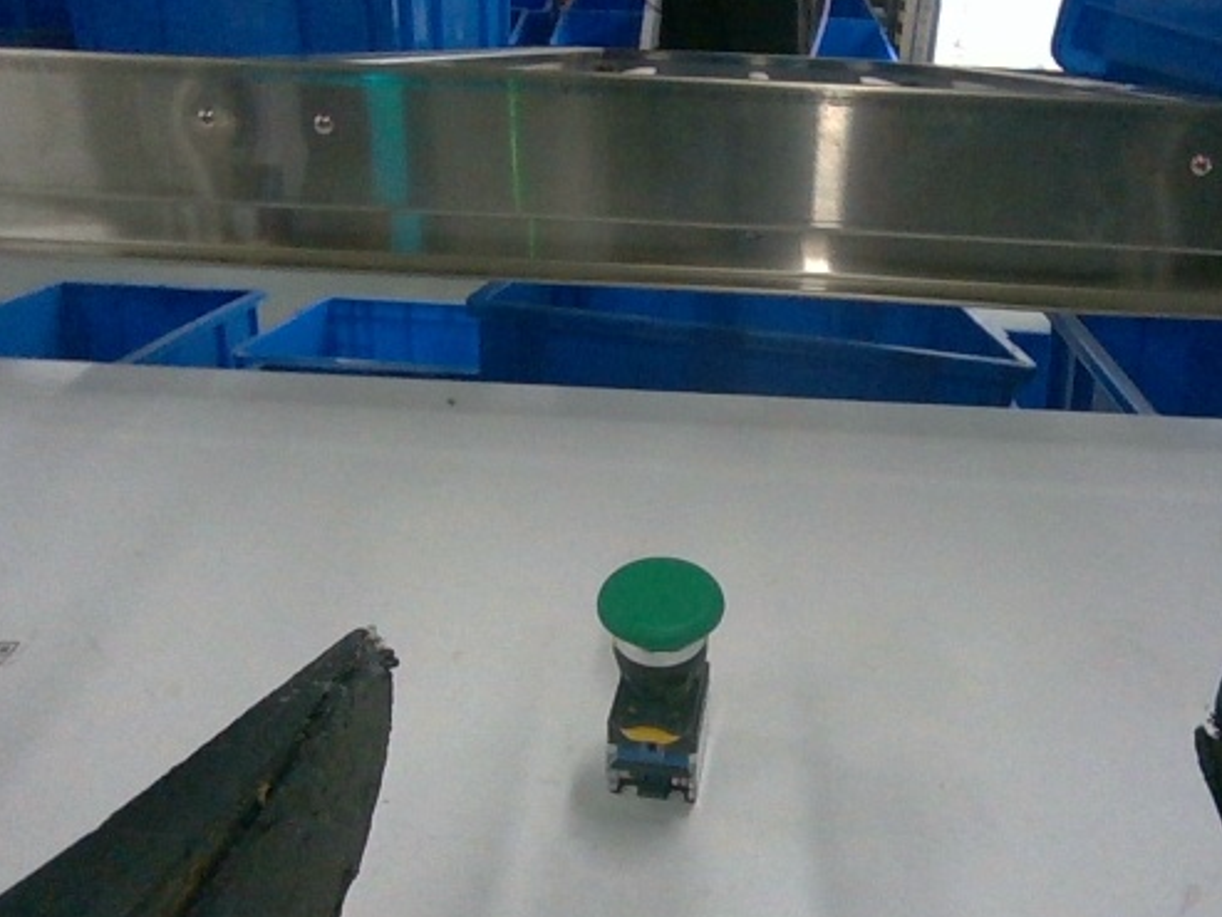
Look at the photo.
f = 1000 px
the green button est. width (centimeters) = 3.7
